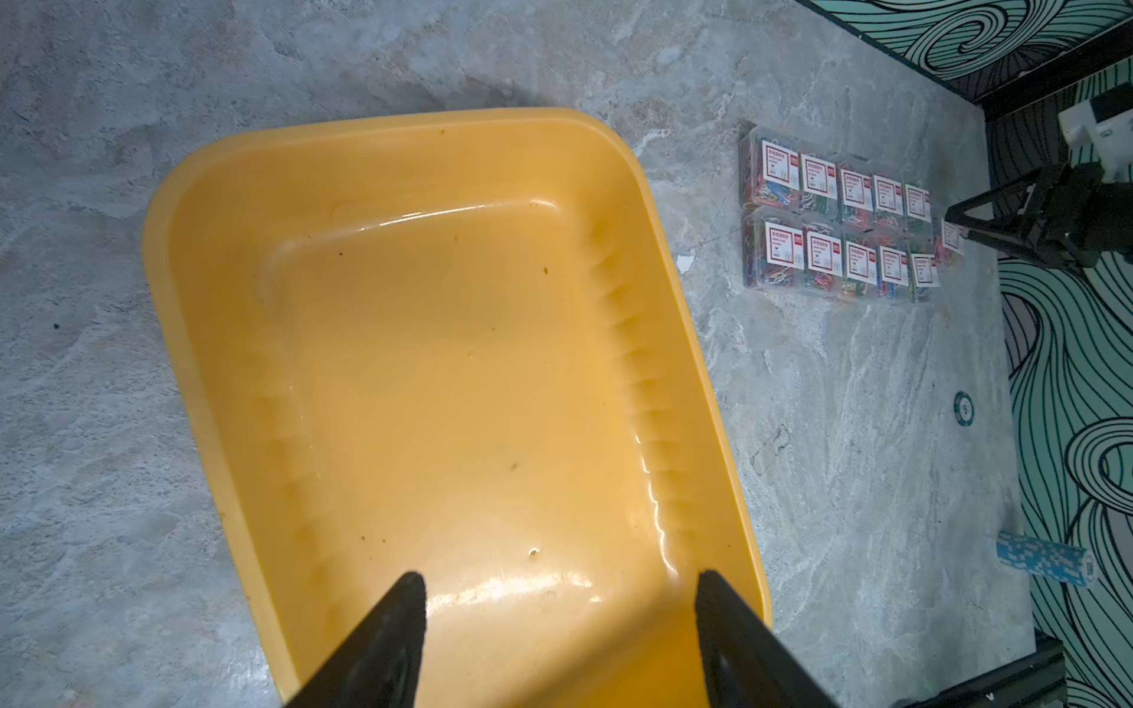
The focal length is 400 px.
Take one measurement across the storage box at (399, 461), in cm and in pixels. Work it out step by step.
True size ≈ 25.2 cm
Edges: (220, 520), (704, 363)
Size in pixels = sqrt((704 - 220)^2 + (520 - 363)^2) = 509 px
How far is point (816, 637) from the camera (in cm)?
35.6
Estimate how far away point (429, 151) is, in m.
0.22
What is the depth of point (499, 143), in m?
0.24
